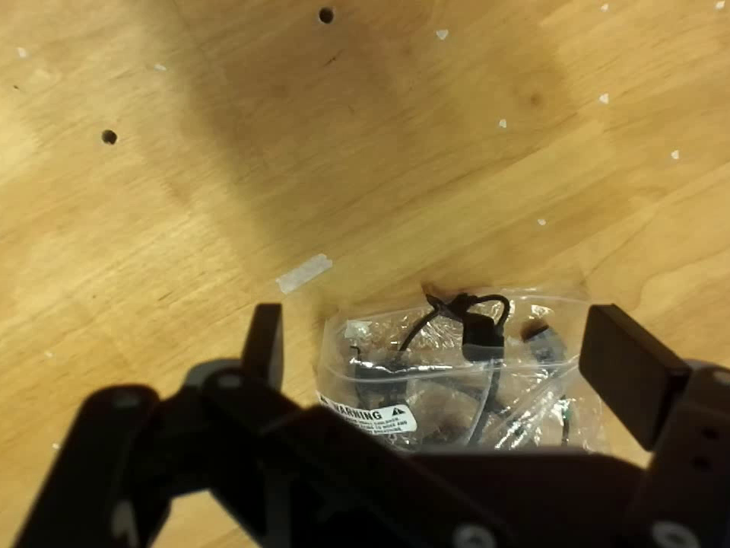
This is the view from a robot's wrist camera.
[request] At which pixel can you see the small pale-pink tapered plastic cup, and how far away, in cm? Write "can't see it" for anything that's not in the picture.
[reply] can't see it
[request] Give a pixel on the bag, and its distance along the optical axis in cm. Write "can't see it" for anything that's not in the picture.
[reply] (x=373, y=320), 40.0 cm
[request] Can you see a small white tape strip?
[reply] yep
